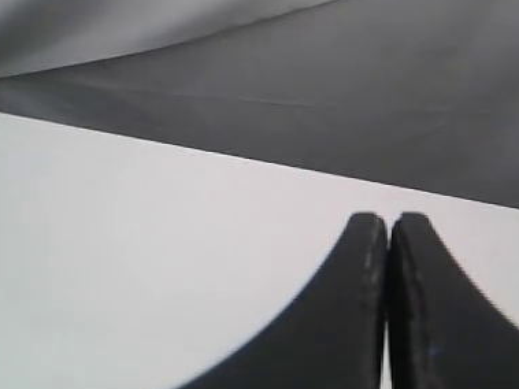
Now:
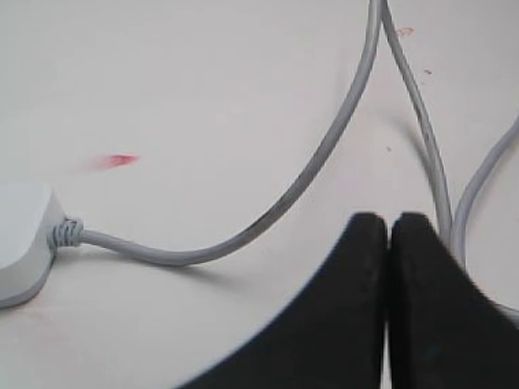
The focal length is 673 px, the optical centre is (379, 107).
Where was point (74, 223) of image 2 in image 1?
out of view
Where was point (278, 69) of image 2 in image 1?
hidden
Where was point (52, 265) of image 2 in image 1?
out of view
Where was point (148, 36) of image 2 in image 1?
hidden
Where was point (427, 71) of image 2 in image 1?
out of view
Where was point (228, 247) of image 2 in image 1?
out of view
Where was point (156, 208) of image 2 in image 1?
out of view
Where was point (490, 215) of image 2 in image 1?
out of view
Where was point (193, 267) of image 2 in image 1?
out of view
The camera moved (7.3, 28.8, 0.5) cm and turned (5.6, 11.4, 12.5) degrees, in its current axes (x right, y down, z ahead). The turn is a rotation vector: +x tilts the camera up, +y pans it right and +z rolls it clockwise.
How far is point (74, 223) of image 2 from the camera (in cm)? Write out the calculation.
In image 1: out of view, so can't triangulate
Depth ≈ 36.5 cm
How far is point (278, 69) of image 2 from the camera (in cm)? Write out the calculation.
In image 1: hidden, so can't triangulate
Depth ≈ 53.2 cm
